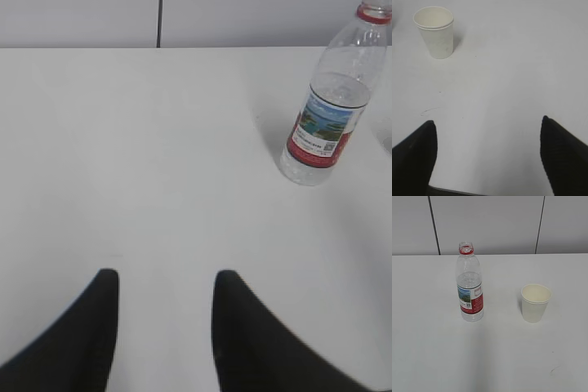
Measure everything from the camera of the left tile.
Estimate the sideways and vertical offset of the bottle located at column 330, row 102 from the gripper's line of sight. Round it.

Right by 17 cm and up by 0 cm

